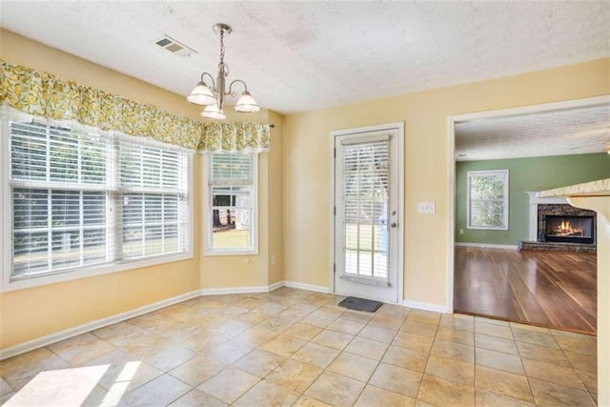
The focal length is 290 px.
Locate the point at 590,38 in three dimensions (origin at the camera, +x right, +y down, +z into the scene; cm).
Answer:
(222, -128, 229)

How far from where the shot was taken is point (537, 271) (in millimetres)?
5223

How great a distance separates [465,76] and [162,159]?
3.39m

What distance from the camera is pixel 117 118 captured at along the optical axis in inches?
113

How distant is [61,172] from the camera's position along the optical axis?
2572 millimetres

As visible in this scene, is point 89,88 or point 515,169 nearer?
point 89,88

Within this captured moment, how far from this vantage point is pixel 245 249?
3.96 m

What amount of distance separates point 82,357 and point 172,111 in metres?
2.55

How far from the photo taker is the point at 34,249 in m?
2.43

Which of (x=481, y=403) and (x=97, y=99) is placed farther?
(x=97, y=99)

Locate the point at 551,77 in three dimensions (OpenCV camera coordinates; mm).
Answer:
(2342, -1196, 2801)

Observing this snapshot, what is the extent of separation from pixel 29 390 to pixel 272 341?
1625mm

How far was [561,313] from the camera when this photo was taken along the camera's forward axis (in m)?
3.20

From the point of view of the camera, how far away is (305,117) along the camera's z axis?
412 cm

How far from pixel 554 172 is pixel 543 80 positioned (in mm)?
5674

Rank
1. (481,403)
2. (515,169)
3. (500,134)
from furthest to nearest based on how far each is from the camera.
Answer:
(515,169) > (500,134) > (481,403)

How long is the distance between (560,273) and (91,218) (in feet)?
22.7

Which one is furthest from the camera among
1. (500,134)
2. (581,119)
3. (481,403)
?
(500,134)

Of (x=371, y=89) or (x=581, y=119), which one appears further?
(x=581, y=119)

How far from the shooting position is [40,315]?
8.04 ft

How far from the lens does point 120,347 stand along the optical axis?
2447mm

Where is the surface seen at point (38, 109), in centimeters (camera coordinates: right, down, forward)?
(-210, -74, 233)

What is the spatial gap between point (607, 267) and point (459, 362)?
1.23 metres
